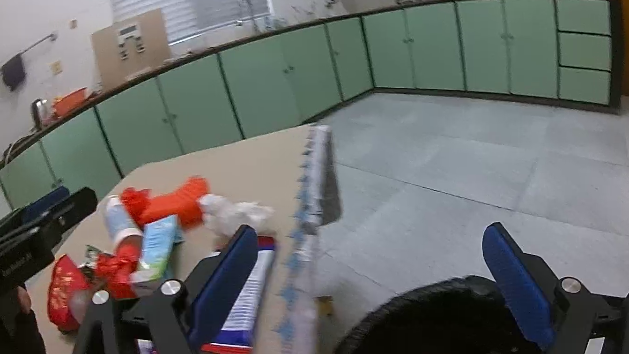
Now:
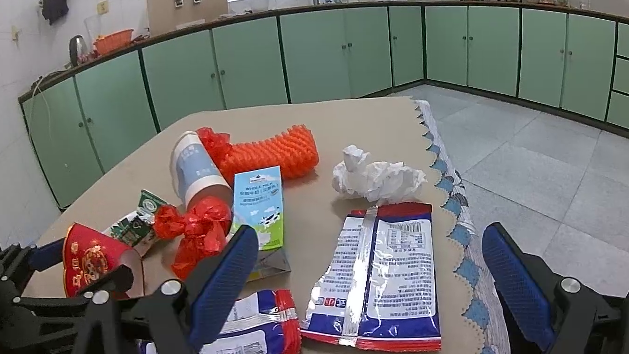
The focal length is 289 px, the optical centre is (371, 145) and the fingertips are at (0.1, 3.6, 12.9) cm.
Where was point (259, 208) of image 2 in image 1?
[158, 250]
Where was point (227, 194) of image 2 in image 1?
[139, 241]
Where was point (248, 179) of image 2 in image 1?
[154, 227]
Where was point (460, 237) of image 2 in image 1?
[292, 264]
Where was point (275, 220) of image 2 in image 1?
[164, 258]
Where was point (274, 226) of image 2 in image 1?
[163, 263]
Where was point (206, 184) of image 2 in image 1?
[125, 235]
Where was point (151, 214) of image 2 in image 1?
[94, 261]
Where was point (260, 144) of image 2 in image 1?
[168, 195]
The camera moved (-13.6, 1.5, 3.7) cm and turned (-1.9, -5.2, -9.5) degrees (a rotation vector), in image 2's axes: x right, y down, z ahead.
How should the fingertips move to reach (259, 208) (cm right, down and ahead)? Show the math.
In image 1: (158, 250)
Lens distortion: too large to triangulate
Estimated depth ≈ 22.8 cm
Right of the camera ≈ -9.5 cm
Down from the camera ≈ 5.4 cm
From the fingertips = (right, down, depth) - fingertips = (-9.5, 5.4, 22.8) - (0.1, 3.6, 12.9) = (-9.6, 1.8, 9.9) cm
Between the fingers? no
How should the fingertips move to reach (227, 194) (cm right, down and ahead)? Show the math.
In image 1: (139, 241)
Lens distortion: too large to triangulate
Estimated depth ≈ 23.7 cm
Right of the camera ≈ -13.1 cm
Down from the camera ≈ 4.5 cm
From the fingertips = (right, down, depth) - fingertips = (-13.1, 4.5, 23.7) - (0.1, 3.6, 12.9) = (-13.2, 0.9, 10.8) cm
Between the fingers? no
